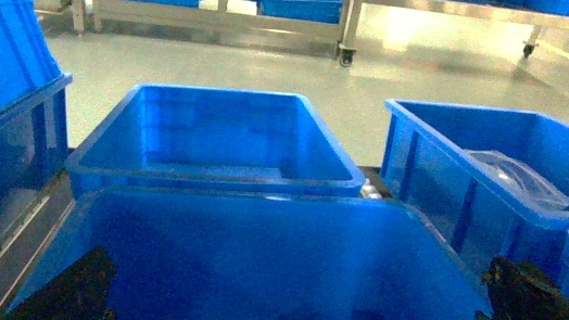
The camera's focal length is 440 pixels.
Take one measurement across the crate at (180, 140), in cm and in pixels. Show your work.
Physical span ≈ 32.9 cm
Edge pixels: (84, 141), (337, 140)
Span in the image = √((337 − 84)² + (141 − 140)²) = 253 px
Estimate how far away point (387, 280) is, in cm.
45.1
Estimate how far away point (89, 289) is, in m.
0.089
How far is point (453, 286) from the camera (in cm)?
34.1
